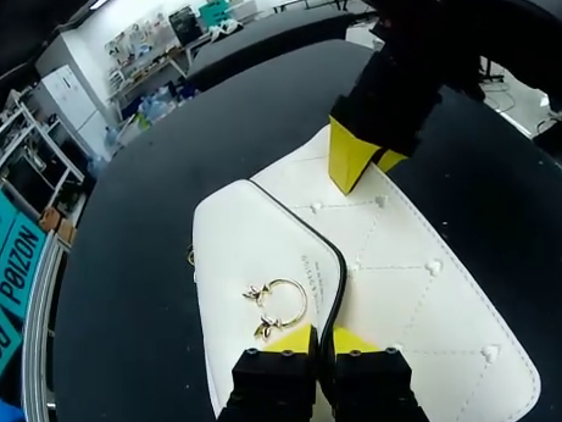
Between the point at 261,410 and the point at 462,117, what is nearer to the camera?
the point at 261,410

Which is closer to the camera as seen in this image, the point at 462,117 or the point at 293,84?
the point at 462,117

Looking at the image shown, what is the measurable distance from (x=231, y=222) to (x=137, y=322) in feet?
0.489

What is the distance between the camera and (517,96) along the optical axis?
4.271 feet

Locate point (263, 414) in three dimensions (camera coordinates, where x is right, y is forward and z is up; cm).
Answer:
(-0.8, 6.1, -6.1)

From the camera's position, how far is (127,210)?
0.356 metres

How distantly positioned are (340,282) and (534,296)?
0.434 feet

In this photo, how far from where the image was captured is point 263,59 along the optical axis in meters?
0.873

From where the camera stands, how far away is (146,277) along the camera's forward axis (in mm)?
241

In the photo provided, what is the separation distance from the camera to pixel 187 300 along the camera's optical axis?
201 millimetres

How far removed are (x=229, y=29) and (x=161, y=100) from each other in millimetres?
2573

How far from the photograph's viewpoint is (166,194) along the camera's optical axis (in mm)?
326

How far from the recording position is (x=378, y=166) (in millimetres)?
155

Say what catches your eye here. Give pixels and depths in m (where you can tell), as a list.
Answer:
- white quilted bag (432, 289)
- gold ring clasp (282, 304)
- black table (139, 277): 0.246 m

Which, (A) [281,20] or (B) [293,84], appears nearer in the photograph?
(B) [293,84]

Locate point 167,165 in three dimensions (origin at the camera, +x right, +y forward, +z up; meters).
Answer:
(-0.184, 0.384, 0.076)

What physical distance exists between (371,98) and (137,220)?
32.6 centimetres

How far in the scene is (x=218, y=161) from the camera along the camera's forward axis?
319mm
